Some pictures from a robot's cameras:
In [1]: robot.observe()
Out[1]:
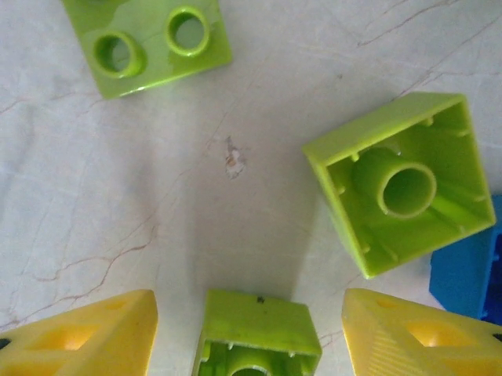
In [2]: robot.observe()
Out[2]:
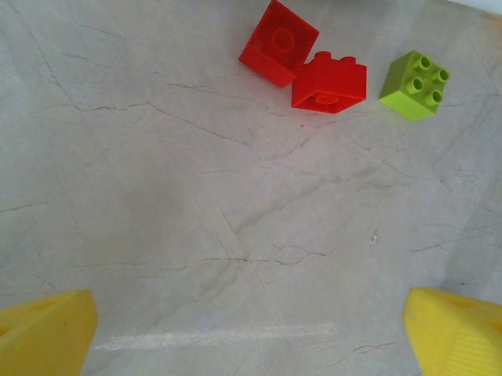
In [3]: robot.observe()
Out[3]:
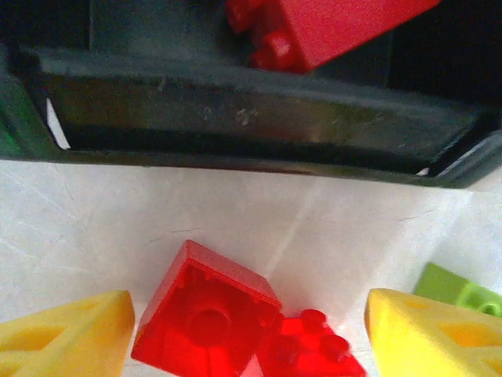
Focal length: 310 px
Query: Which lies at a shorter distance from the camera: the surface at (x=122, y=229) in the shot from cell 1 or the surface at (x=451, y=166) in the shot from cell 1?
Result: the surface at (x=451, y=166) in the shot from cell 1
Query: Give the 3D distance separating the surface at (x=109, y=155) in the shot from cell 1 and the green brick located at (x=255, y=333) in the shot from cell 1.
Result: 6.2 centimetres
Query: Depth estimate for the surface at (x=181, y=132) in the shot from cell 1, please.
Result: 8.2 centimetres
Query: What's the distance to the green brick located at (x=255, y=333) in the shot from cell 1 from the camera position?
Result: 8.1 centimetres
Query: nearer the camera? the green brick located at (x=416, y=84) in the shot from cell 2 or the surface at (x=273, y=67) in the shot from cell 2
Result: the surface at (x=273, y=67) in the shot from cell 2
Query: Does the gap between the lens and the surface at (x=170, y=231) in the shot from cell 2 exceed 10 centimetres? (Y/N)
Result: Y
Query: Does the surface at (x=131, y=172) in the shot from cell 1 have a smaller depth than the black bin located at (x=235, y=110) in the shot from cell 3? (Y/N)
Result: N
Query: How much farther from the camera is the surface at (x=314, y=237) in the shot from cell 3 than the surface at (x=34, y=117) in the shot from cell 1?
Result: 3.5 centimetres
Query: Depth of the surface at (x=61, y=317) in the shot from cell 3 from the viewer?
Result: 7.3 centimetres
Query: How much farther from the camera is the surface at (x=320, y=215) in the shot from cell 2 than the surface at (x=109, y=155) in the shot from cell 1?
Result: 11.0 centimetres
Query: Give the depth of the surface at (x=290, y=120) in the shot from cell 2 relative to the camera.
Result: 18.9 centimetres
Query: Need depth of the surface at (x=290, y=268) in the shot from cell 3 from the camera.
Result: 11.4 centimetres
